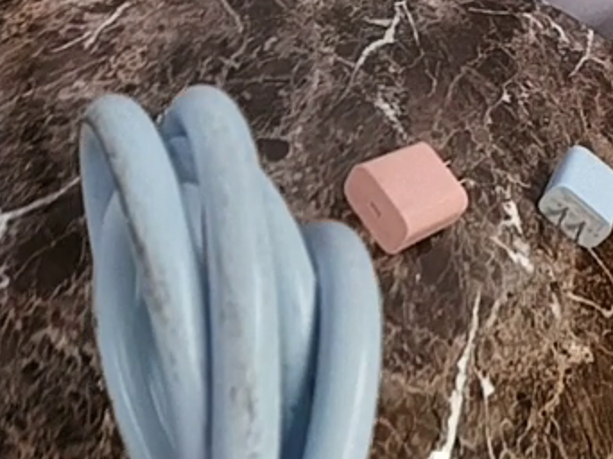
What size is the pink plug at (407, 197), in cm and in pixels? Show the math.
True size ~ 4.2 cm
Edge pixels: (384, 155), (428, 235)
Apparent size = sqrt((428 - 384)**2 + (235 - 155)**2) = 91 px
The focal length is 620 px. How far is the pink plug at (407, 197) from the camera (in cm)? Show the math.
Depth = focal length * true size / apparent size = 620 * 4.2 / 91 = 28.6 cm
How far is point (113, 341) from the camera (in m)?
0.085
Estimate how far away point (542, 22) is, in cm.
41.6
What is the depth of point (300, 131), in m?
0.311
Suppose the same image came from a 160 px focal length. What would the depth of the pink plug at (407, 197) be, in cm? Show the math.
Depth = focal length * true size / apparent size = 160 * 4.2 / 91 = 7.4 cm
